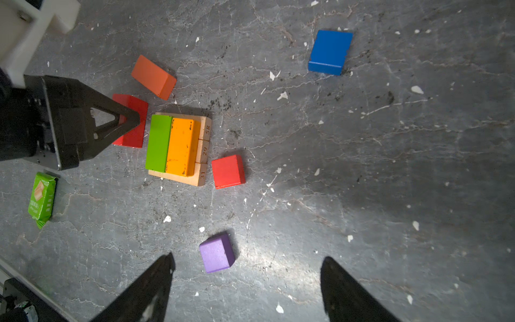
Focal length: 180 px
Q1. Scanning the image column by column from right to left, which do you reach first, the purple cube at pixel (217,252) or the blue cube at pixel (330,51)?
A1. The blue cube.

Q2. If the arm adds an item to the right end of the row formed by the green bar at pixel (158,141) and the blue cube at pixel (330,51), which one does it go next to, the blue cube at pixel (330,51) or the green bar at pixel (158,141)?
A2. The blue cube.

Q3. Which side edge of the frame is the green bar at pixel (158,141) closest to: right or left?
A3. Left.

